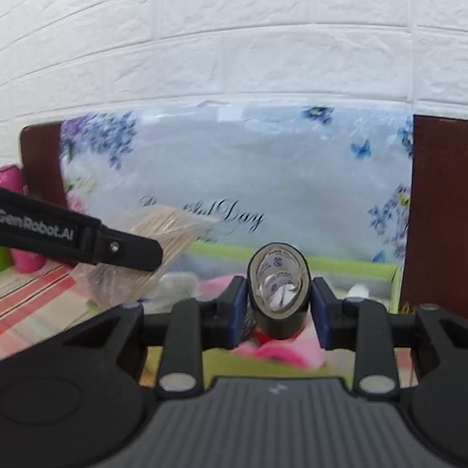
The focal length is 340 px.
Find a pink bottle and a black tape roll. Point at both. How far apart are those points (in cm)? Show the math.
Pink bottle: pixel (7, 177), depth ≈ 44.7 cm
Black tape roll: pixel (279, 276), depth ≈ 14.1 cm
Gap across the image ≈ 46.7 cm
Depth gap = 44.7 − 14.1 = 30.6 cm
Distance = √(gap across the image² + depth gap²) = √(46.7² + 30.6²) = 55.8 cm
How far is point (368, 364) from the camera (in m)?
0.06
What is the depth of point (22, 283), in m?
0.45
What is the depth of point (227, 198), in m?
0.38
